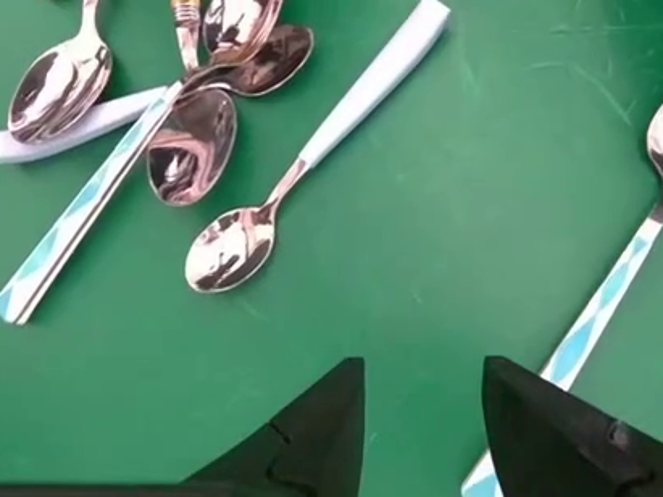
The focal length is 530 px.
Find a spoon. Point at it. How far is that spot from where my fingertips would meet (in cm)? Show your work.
Where the fingertips would meet: at (421, 376), depth ≈ 10.9 cm
Spoon: at (231, 249), depth ≈ 21.6 cm
Ahead = object depth − fingertip depth = 21.6 − 10.9 = 10.7 cm
Right of the fingertips ≈ -6.8 cm
Down from the fingertips ≈ -3.4 cm
Total distance = √(ahead² + right² + down²) = √(10.7² + (-6.8)² + (-3.4)²) = 13.1 cm
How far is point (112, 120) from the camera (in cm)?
23.2
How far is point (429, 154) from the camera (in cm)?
22.0
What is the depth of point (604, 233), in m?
0.206
